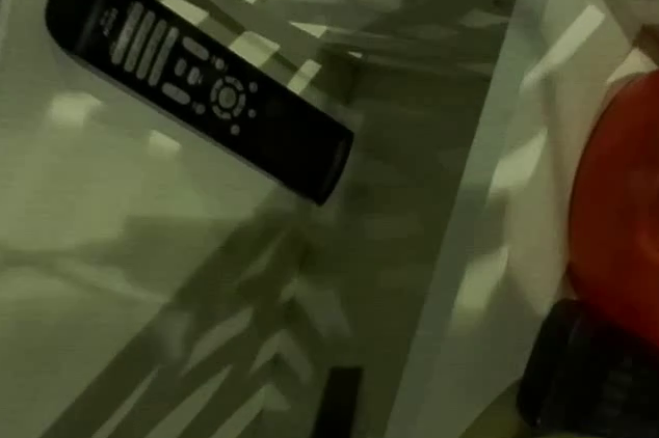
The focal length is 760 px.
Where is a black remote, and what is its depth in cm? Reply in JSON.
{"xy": [112, 27], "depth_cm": 41.5}
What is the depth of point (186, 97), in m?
0.464
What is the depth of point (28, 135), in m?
0.428
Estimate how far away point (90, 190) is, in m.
0.465
